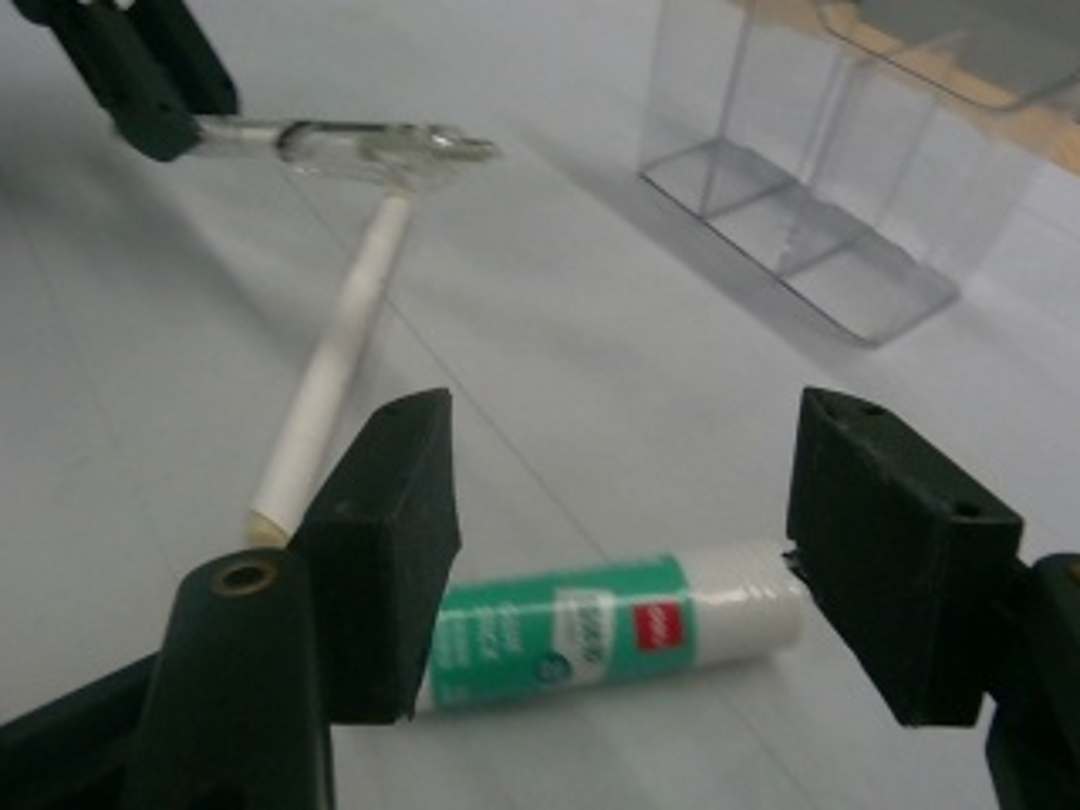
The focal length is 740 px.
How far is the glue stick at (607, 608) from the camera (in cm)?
15.3
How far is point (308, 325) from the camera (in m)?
0.240
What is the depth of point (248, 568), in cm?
6.8
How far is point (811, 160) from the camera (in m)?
0.231
